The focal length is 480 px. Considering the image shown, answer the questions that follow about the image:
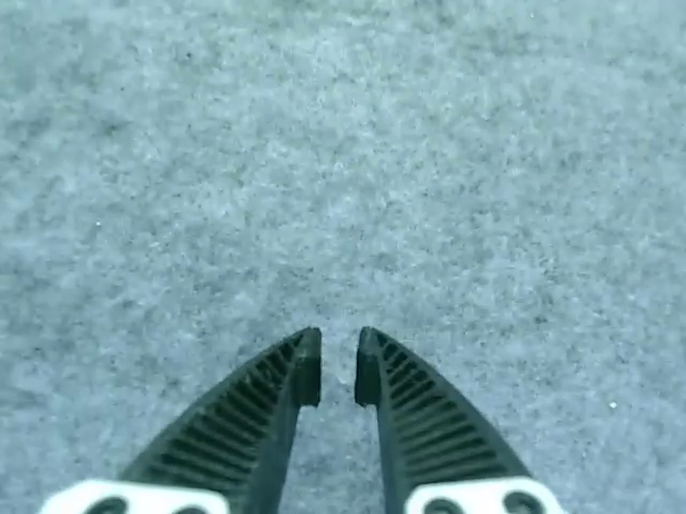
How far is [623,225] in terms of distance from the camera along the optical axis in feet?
0.523

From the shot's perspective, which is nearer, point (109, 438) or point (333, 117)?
point (109, 438)

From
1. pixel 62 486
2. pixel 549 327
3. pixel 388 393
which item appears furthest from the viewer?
pixel 549 327

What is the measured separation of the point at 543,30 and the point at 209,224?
13.3 cm

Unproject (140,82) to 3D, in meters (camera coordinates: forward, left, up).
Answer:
(0.149, 0.066, 0.054)

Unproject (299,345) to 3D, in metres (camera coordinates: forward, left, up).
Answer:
(0.116, 0.014, -0.021)

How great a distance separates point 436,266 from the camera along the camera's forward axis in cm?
15.0

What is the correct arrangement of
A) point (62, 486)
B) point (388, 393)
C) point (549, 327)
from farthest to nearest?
point (549, 327)
point (62, 486)
point (388, 393)

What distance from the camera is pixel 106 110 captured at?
146 mm

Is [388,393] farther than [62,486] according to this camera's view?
No

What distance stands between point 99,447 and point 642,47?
217 millimetres

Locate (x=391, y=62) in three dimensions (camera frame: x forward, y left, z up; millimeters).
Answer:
(161, -12, 65)

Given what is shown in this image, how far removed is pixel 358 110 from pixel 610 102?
88 millimetres

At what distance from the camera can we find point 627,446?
14.6 cm

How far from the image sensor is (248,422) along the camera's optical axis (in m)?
0.093

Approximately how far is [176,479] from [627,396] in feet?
0.434

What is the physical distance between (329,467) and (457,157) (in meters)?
0.102

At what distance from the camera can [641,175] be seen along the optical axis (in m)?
0.164

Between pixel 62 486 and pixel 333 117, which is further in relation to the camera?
pixel 333 117

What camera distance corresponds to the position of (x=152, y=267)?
5.49 inches

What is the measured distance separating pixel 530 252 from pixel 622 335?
3.8cm

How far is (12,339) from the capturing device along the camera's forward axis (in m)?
0.131

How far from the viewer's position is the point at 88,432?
0.425 ft
